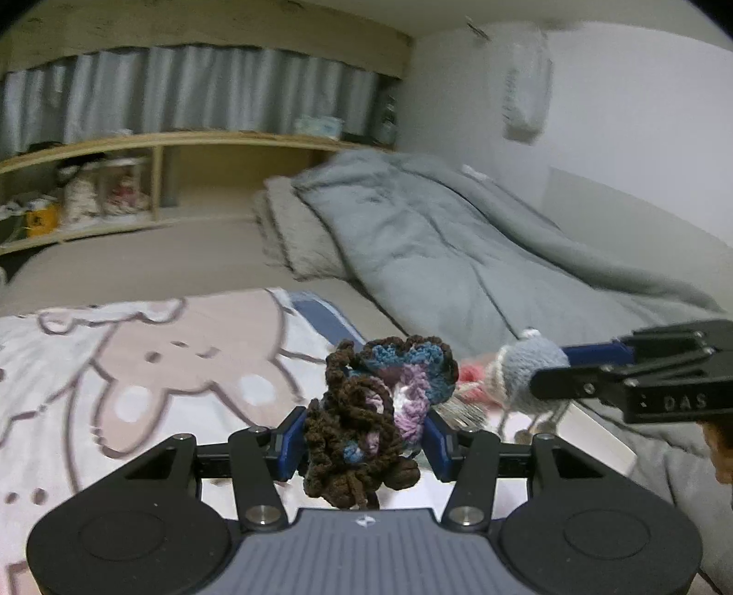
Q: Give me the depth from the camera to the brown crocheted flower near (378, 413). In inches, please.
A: 5.0
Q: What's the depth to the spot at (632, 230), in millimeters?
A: 711
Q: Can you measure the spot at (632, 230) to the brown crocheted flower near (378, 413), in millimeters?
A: 952
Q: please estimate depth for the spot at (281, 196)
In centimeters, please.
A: 93.4
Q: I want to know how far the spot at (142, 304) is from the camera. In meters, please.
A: 0.522
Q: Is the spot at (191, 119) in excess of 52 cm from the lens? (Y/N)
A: Y
